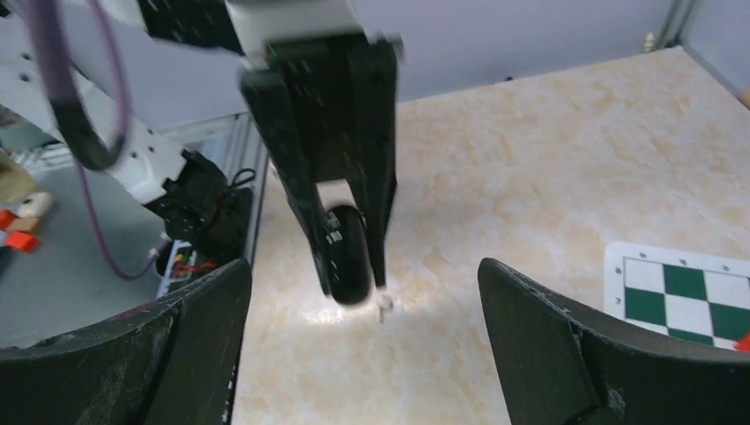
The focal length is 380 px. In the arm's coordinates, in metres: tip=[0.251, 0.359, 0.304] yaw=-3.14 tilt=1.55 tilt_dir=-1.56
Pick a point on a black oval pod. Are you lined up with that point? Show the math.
Black oval pod: at (348, 270)
Spot straight below the gripper: (416, 420)
Offset right in the picture ≈ -0.014 m
Offset up in the picture ≈ 0.017 m
Picture right, in the arm's axes = (cos(yaw), sin(yaw)) = (cos(-3.14), sin(-3.14)) = (-1.000, -0.002)
Picture up, in the arm's axes = (-sin(yaw), cos(yaw)) = (0.002, -1.000)
Move = offset right * picture right + offset up * picture up = -0.014 * (-1.000, -0.002) + 0.017 * (0.002, -1.000) = (0.014, -0.017) m
Goal = tip + move = (0.251, 0.359) + (0.014, -0.017) = (0.265, 0.342) m
Distance to move = sqrt(0.014^2 + (-0.017)^2) = 0.022 m
Lined up (within 0.02 m)? 0.022 >= 0.02, so no
